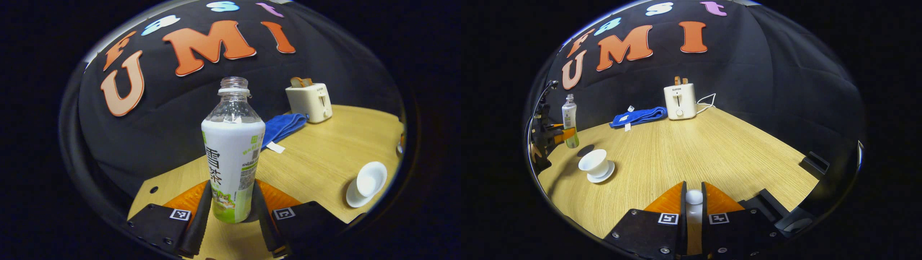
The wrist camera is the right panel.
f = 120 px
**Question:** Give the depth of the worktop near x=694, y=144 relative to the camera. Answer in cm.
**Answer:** about 31cm

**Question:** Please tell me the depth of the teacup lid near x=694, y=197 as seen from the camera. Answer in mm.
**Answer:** about 109mm

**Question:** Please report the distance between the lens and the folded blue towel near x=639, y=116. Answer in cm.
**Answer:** about 55cm

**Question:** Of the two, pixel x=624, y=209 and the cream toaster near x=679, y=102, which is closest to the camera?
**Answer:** pixel x=624, y=209

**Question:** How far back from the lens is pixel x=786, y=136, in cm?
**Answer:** about 61cm

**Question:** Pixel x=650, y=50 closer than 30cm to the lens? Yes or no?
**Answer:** no

